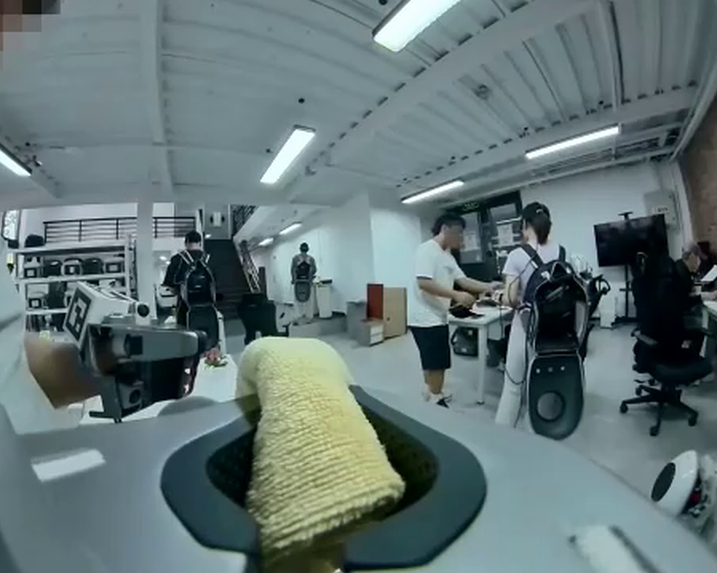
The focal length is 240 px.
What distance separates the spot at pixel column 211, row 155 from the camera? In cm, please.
243.6 cm.

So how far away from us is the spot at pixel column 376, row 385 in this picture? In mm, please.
2494 mm.

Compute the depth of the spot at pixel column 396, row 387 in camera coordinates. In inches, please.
95.6 in.

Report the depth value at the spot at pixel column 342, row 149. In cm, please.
262.9 cm.

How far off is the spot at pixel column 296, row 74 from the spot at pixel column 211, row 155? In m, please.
1.658 m.

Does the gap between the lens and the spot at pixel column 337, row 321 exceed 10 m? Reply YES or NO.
NO.

